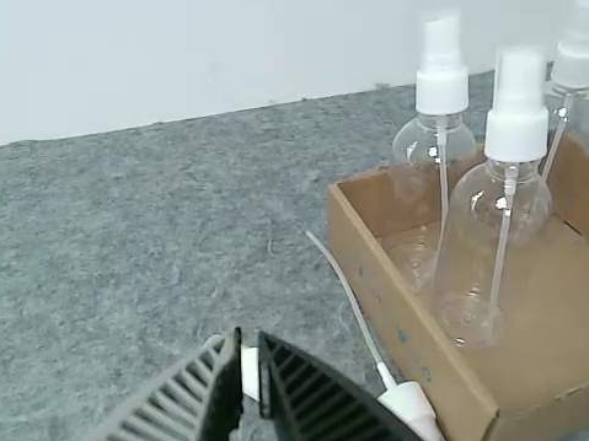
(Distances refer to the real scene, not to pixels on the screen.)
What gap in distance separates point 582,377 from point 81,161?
309mm

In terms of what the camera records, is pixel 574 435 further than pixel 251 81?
No

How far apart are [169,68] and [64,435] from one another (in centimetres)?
27.5

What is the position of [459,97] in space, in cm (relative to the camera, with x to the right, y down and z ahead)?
(6.9, -5.1, 23.8)

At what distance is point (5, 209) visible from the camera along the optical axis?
1.090ft

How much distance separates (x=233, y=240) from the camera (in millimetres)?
316

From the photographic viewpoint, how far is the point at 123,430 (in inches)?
3.50

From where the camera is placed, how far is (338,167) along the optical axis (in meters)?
0.364

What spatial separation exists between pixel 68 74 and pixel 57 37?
0.026 m

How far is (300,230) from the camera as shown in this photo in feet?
1.056

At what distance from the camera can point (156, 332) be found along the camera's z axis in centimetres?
27.3

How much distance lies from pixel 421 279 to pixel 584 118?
0.123 metres

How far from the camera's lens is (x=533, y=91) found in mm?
211

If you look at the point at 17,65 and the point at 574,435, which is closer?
the point at 574,435

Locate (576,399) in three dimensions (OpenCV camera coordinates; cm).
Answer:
(10.5, 6.7, 20.8)

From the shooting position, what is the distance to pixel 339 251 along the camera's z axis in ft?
0.943

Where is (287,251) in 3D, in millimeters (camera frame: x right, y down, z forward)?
(-4, 17, 310)

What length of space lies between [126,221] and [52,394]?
0.357ft

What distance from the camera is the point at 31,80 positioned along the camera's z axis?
0.405 meters
